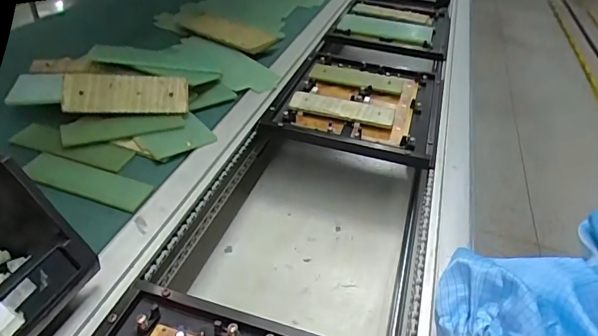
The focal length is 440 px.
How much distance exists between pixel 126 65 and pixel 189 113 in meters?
0.13

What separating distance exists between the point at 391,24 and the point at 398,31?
1.47 inches

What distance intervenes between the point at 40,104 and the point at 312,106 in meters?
0.34

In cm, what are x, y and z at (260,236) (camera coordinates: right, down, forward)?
(-5.1, 9.0, 57.7)

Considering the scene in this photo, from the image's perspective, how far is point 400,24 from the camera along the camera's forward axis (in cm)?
82.3

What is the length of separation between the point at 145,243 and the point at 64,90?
24.1 centimetres

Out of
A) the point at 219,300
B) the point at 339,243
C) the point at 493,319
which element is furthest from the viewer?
the point at 339,243

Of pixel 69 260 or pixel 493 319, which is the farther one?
pixel 69 260

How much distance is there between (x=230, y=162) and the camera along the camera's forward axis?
1.751 ft

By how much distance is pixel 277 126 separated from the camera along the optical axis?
583mm

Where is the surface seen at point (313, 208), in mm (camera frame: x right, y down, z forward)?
(21, 57, 628)

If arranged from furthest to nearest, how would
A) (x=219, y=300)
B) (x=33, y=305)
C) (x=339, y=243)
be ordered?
(x=339, y=243)
(x=219, y=300)
(x=33, y=305)

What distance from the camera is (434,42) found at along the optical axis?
80.6 centimetres

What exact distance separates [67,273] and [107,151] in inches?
8.11

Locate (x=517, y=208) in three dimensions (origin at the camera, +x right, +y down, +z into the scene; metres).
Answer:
(0.784, 0.146, 1.583)

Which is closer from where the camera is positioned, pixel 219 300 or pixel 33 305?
pixel 33 305

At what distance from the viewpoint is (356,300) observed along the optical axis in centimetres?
50.9

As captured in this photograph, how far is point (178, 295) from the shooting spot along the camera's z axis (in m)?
0.37

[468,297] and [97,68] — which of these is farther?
[97,68]

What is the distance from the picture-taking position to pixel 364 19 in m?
0.94

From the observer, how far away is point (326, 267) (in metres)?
0.54

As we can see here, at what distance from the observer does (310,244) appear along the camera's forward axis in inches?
22.71

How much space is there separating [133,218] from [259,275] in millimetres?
172
